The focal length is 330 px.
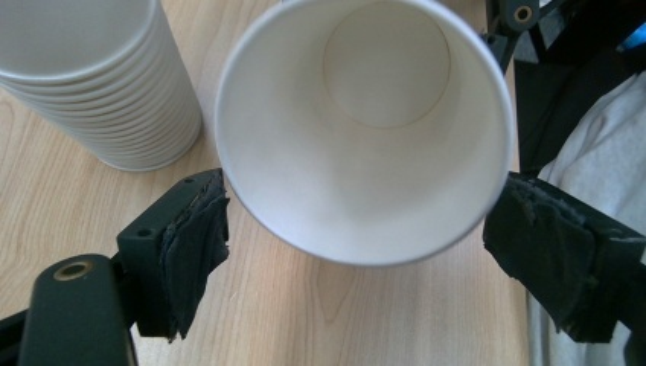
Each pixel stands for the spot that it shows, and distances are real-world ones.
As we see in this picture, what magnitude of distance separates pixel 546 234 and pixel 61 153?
0.248 metres

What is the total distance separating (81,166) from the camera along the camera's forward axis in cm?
20.1

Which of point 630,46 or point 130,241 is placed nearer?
point 130,241

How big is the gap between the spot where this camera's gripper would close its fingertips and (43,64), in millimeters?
113

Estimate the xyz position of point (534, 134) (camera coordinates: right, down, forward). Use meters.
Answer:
(0.168, -0.039, 0.262)

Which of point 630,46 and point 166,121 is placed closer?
point 166,121

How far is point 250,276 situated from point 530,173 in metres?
0.221

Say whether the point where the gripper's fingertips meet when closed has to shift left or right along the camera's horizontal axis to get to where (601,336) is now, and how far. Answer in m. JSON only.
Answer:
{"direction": "right", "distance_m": 0.047}

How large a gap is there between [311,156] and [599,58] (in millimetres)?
310

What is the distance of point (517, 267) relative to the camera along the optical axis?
3.21 inches

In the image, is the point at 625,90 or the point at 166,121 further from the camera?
the point at 625,90

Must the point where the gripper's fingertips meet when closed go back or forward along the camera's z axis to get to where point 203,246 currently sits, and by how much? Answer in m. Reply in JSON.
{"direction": "back", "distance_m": 0.031}

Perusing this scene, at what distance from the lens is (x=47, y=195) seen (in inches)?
7.59

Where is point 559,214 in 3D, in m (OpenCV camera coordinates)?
(0.050, 0.007, 0.069)

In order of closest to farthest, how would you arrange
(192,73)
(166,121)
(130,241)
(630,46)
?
(130,241) → (166,121) → (192,73) → (630,46)

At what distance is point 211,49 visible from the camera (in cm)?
23.8

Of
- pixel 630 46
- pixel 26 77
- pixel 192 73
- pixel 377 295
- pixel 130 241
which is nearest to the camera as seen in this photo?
pixel 130 241

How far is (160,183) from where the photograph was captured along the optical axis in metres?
0.204

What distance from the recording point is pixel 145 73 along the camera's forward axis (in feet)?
0.459

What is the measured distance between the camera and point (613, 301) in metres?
0.064

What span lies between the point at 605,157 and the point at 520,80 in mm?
102

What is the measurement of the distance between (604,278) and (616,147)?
0.198m

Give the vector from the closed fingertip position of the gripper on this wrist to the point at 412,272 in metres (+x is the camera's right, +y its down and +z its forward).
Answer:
(0.046, 0.054, 0.097)

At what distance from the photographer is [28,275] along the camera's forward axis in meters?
0.179

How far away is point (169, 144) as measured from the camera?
192 mm

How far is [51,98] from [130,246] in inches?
4.05

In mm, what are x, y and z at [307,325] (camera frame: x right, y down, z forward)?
(-9, 82, 190)
